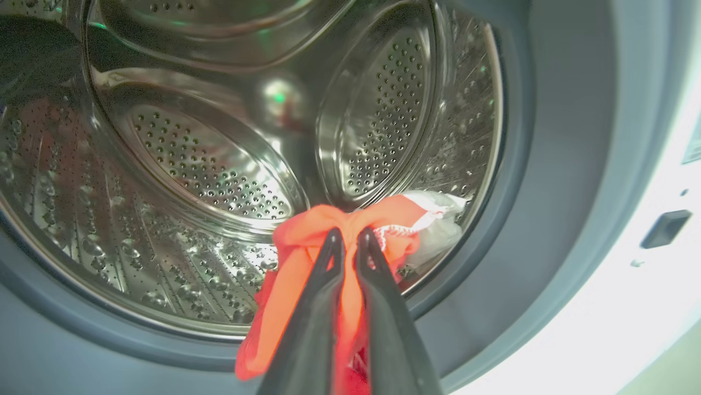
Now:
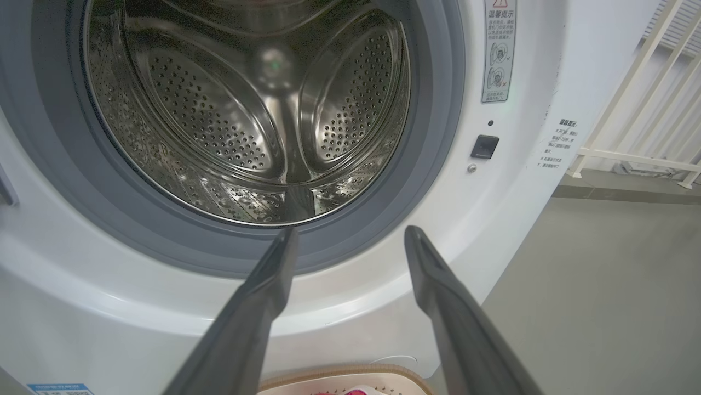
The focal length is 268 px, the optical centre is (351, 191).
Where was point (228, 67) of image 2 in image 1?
[225, 110]
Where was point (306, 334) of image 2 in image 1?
out of view
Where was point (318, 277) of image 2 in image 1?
out of view
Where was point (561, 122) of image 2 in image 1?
out of view
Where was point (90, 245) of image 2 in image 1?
out of view
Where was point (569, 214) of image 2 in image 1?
hidden
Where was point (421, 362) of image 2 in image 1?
out of view
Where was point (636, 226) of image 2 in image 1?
out of view
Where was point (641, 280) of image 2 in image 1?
out of view
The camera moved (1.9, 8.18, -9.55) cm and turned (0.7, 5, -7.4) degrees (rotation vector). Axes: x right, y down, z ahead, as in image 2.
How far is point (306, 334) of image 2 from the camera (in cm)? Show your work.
Match in image 1: out of view, so can't triangulate
Depth by eye ≈ 31.6 cm
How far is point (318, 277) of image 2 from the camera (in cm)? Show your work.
Match in image 1: out of view, so can't triangulate
Depth by eye ≈ 30.0 cm
